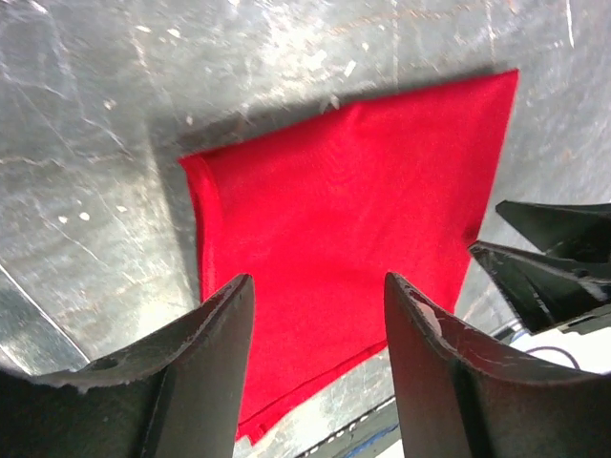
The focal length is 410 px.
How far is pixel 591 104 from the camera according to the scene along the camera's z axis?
397mm

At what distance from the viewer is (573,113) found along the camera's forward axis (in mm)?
379

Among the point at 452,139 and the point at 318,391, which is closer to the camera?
the point at 452,139

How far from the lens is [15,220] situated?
0.493 ft

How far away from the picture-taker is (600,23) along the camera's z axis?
328 mm

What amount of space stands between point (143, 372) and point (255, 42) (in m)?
0.142

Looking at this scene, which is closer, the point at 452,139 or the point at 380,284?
the point at 452,139

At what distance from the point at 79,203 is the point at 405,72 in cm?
17.4

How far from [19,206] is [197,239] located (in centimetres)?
7.2

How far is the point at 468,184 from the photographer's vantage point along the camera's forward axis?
304mm

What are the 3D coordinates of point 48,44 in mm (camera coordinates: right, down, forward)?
(-80, -58, 131)

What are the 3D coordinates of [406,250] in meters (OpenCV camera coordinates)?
(0.075, 0.016, 0.306)

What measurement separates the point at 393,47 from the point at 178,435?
0.669 ft

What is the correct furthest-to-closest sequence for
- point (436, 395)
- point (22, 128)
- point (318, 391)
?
point (318, 391)
point (22, 128)
point (436, 395)

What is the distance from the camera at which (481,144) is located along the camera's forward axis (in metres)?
0.290

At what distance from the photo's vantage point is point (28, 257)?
15.9 cm

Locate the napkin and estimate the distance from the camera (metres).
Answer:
(341, 200), 0.240 metres

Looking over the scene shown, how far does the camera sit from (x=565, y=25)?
29.7 cm
